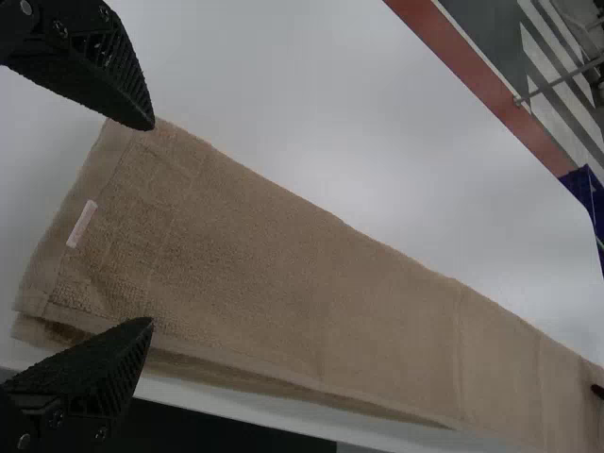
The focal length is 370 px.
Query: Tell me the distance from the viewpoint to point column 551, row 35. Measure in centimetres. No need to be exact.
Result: 481 centimetres.
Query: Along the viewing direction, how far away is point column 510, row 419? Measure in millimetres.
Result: 452 millimetres.
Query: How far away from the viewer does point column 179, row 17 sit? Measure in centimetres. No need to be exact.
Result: 33 centimetres.
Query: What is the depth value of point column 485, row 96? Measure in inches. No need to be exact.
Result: 117 inches.
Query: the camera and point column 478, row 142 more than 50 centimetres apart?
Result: Yes.
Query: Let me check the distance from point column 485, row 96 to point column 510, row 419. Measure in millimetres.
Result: 3078 millimetres.
